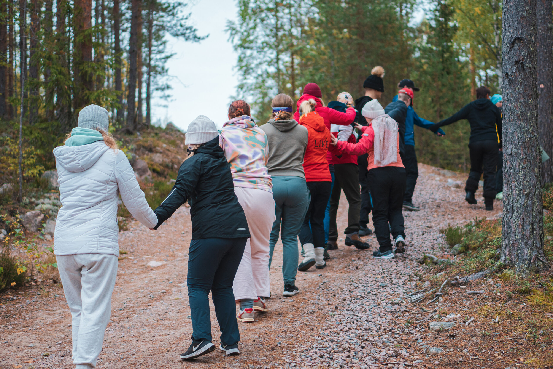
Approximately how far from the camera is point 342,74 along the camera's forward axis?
20.8 m

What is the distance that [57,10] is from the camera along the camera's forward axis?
11156mm

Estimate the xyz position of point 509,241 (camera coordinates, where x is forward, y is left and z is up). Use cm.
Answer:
(434, -246, -61)

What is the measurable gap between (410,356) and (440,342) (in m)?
0.34

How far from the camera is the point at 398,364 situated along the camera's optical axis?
10.8 feet

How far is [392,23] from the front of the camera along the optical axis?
20391 mm

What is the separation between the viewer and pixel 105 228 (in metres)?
3.05

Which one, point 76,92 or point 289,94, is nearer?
point 76,92

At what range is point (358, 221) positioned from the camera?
275 inches

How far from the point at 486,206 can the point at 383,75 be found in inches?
145

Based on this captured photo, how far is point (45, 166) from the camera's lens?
1083 cm

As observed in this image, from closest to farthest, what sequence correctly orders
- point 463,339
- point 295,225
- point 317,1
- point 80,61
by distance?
point 463,339 → point 295,225 → point 80,61 → point 317,1

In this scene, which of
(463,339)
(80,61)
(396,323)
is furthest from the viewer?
(80,61)

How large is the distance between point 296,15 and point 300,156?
72.4ft

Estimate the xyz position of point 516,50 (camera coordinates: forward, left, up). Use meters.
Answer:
(4.42, -2.58, 1.44)

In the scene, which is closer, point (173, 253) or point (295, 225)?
point (295, 225)

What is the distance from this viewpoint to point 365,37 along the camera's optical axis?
66.2 ft

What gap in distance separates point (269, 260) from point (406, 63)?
19.6m

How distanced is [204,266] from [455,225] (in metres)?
5.67

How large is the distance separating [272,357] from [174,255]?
17.4 feet

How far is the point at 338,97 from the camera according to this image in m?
6.44

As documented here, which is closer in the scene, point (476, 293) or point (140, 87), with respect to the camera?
point (476, 293)

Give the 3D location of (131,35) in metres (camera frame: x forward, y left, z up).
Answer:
(17.06, 6.00, 6.19)
